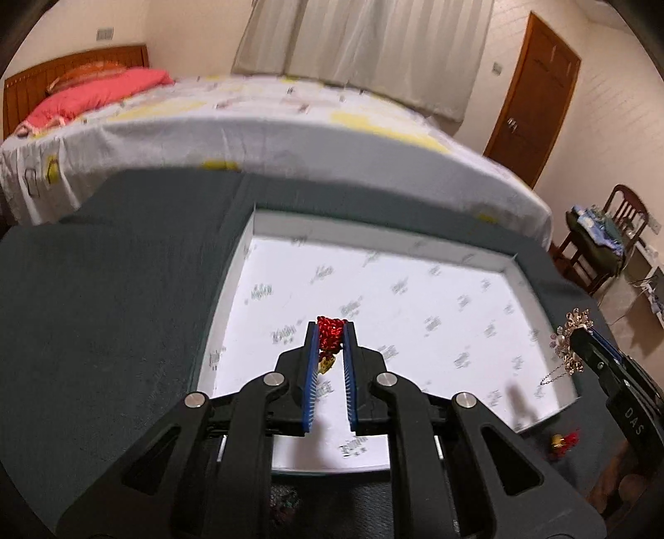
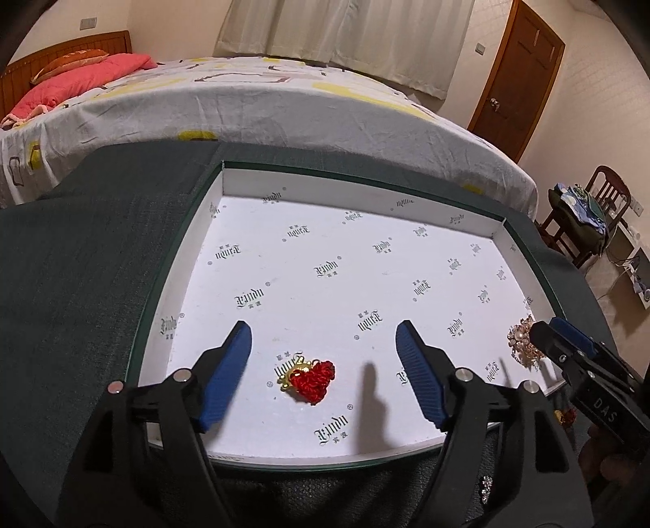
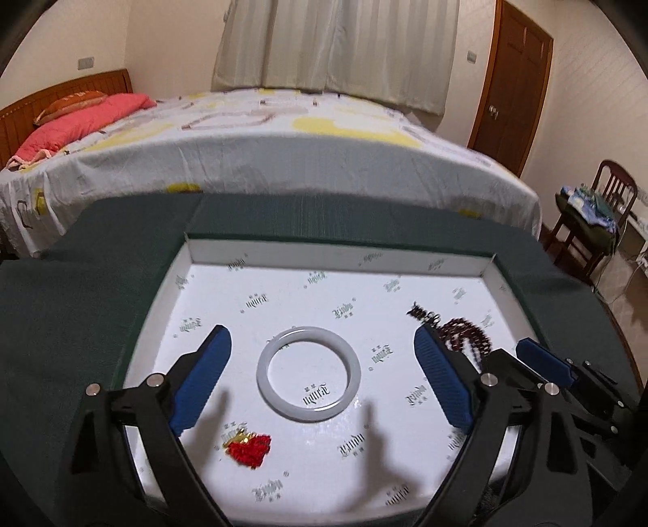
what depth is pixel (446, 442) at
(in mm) 122
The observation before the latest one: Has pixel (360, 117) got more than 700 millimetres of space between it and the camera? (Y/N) N
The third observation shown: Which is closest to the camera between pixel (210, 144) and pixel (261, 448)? pixel (261, 448)
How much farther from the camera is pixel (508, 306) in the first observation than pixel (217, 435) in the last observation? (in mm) 134
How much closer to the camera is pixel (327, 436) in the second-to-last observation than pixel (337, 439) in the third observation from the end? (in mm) 27
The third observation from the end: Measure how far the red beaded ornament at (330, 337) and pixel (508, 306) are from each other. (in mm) 246
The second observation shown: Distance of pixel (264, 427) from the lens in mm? 100
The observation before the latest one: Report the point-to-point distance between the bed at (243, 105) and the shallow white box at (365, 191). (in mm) 292
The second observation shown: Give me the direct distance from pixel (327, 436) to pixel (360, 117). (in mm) 439
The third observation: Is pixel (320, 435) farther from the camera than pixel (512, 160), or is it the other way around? pixel (512, 160)
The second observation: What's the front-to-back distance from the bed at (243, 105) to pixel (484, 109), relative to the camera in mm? 1157
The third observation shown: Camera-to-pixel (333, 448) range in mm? 121
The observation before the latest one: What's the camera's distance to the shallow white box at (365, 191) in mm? 223
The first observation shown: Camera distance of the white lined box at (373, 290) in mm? 226
